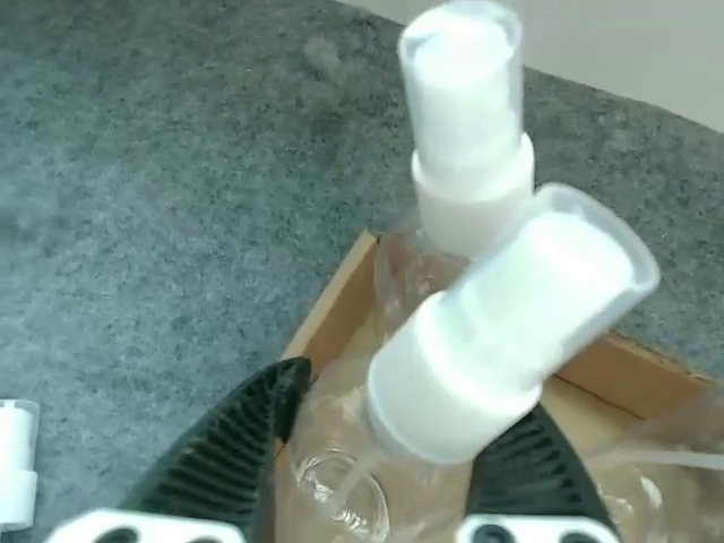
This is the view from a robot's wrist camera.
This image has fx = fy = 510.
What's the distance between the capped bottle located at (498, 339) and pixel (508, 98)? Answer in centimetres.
They're about 4 cm apart.
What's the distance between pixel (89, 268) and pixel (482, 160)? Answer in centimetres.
They're about 19 cm apart.
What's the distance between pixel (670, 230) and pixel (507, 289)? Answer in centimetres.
They're about 19 cm apart.
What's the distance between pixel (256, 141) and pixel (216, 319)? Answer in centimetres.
They're about 9 cm apart.
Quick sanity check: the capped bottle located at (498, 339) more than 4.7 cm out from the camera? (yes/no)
yes
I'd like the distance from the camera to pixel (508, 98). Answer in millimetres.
It's about 78 mm away.
